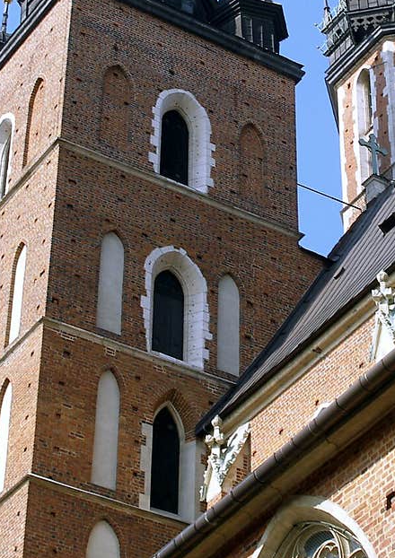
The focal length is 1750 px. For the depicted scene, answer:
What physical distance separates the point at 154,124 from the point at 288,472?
12855 mm

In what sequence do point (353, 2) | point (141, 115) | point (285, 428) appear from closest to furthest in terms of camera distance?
1. point (285, 428)
2. point (141, 115)
3. point (353, 2)

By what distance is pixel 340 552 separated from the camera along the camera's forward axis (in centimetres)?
1277

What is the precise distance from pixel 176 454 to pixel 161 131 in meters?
5.09

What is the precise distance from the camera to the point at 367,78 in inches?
1451

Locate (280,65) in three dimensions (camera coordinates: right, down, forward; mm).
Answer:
(1315, -3383, 27663)

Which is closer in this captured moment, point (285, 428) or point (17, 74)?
point (285, 428)

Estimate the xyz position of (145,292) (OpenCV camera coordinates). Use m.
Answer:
(-0.69, 0.19, 23.68)

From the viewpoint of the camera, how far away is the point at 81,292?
2304 cm

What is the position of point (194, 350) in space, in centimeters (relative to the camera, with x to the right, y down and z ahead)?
(-4, 96, 2373)

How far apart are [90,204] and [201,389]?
2923 mm

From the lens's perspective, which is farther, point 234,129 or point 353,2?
point 353,2

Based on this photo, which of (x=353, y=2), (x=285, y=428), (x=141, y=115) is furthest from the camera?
(x=353, y=2)

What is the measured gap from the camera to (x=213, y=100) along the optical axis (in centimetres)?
2639

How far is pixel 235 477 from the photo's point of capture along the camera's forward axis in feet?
69.7

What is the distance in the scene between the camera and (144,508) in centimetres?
2191

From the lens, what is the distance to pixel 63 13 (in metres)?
25.6

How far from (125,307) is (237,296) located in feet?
6.48

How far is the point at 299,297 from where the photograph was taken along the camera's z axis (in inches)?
989

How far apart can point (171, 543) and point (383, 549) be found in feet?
8.12

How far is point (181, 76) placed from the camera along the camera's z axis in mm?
26201

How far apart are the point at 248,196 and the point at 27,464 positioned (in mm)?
6293

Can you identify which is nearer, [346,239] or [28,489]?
[28,489]
